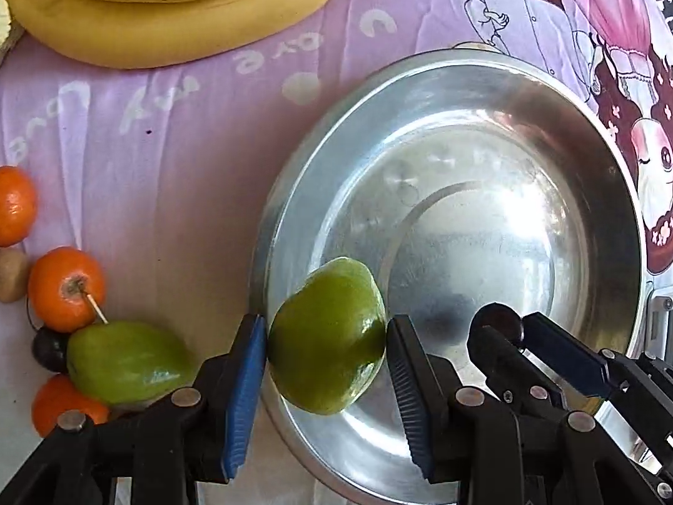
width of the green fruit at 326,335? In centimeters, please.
roughly 4.8 cm

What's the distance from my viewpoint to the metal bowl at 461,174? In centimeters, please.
roughly 19.1 cm

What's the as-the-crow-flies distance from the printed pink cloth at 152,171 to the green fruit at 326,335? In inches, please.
roughly 4.4 in

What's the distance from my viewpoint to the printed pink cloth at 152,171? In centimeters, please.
roughly 16.4 cm

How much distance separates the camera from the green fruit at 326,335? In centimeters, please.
roughly 11.6 cm

